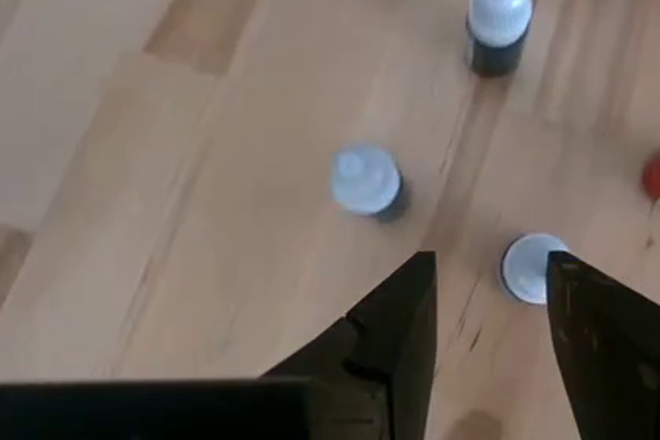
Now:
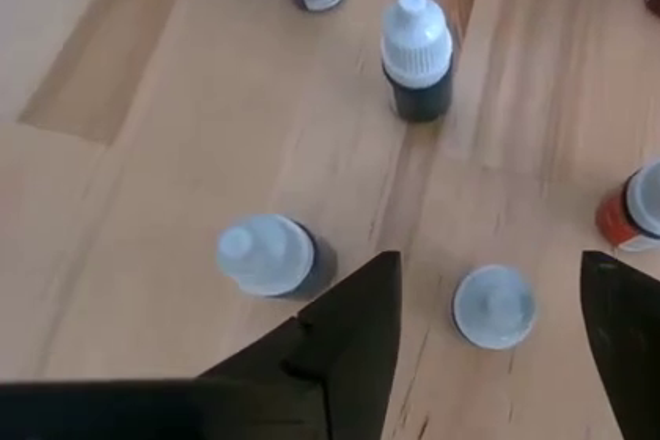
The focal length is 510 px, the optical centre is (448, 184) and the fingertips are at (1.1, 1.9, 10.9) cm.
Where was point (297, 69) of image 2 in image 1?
[384, 21]
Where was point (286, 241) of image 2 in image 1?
[384, 168]
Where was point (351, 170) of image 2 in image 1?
[426, 114]
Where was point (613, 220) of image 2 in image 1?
[658, 177]
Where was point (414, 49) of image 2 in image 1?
[499, 12]
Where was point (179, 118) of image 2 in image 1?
[280, 57]
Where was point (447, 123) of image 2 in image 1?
[515, 78]
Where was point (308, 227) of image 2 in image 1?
[395, 160]
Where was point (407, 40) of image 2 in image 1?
[495, 4]
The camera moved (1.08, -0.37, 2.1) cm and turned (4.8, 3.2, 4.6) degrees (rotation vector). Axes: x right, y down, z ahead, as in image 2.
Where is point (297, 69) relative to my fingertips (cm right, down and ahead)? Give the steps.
In image 1: (384, 21)
Lens distortion: small
Without the rotation = (384, 21) rotated by (-4.8, -3.2, -4.6) degrees = (346, 72)
Disparity in x = 346 − 297 = 49 px
Pixels from centre = 346 − 448 = -102 px
Depth = (focal length × move right − pixels from centre × move ahead) / disparity = (510 × 1.08 − (-102) × 2.1) / 49 = (550.8 − (-214.2)) / 49 = 765 / 49 = 15.6 cm
Right of the camera = (x − centre x) × depth / focal length = (297 − 448) × 15.6 / 510 = -4.6 cm
Down from the camera = (y − centre y) × depth / focal length = (69 − 184) × 15.6 / 510 = -3.5 cm
From the fingertips = (right, down, depth) − fingertips = (-4.6, -3.5, 15.6) − (1.1, 1.9, 10.9) = (-5.7, -5.4, 4.7) cm
Between the fingers? no
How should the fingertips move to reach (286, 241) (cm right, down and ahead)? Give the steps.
In image 1: (384, 168)
Lens distortion: small
Without the rotation = (384, 168) rotated by (-4.8, -3.2, -4.6) degrees = (355, 217)
Disparity in x = 355 − 286 = 69 px
Pixels from centre = 355 − 448 = -93 px
Depth = (focal length × move right − pixels from centre × move ahead) / disparity = (510 × 1.08 − (-93) × 2.1) / 69 = (550.8 − (-195.3)) / 69 = 746.1 / 69 = 10.8 cm
Right of the camera = (x − centre x) × depth / focal length = (286 − 448) × 10.8 / 510 = -3.4 cm
Down from the camera = (y − centre y) × depth / focal length = (241 − 184) × 10.8 / 510 = 1.2 cm
From the fingertips = (right, down, depth) − fingertips = (-3.4, 1.2, 10.8) − (1.1, 1.9, 10.9) = (-4.5, -0.7, -0.1) cm
Between the fingers? maybe
